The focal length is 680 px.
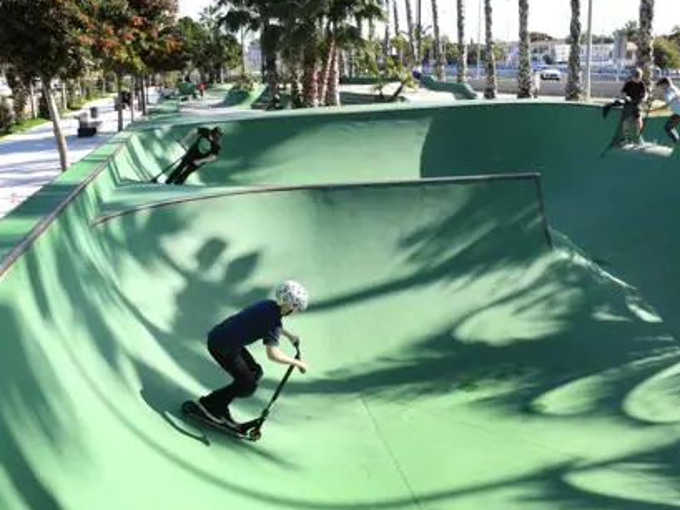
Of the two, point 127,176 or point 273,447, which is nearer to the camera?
point 273,447

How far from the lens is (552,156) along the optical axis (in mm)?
13907

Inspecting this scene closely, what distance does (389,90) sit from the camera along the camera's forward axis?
3554cm

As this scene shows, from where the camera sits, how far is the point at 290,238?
869 centimetres

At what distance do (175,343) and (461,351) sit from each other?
313 centimetres

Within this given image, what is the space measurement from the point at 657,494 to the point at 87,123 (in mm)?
27537

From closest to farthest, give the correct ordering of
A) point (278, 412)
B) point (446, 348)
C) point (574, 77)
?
point (278, 412)
point (446, 348)
point (574, 77)

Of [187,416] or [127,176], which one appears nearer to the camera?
[187,416]

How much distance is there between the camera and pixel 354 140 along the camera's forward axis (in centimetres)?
1429

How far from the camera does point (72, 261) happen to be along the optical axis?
215 inches

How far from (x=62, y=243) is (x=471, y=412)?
3.95 meters

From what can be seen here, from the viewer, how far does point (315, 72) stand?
75.9ft

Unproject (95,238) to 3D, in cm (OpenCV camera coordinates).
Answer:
(-238, -16, 657)

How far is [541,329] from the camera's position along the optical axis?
790cm

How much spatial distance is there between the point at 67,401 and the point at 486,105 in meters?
12.1

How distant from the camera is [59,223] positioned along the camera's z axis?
5363mm

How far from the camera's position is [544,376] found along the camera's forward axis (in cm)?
705

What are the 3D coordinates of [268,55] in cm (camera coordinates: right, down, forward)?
(-249, -696, 2347)

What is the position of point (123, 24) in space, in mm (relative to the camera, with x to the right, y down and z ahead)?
(-5557, -5943, 17245)

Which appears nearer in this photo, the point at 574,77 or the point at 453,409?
the point at 453,409

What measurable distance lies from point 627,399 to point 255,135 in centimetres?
962

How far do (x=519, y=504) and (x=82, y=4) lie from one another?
13.4 metres

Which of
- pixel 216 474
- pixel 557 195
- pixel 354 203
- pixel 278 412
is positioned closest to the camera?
pixel 216 474
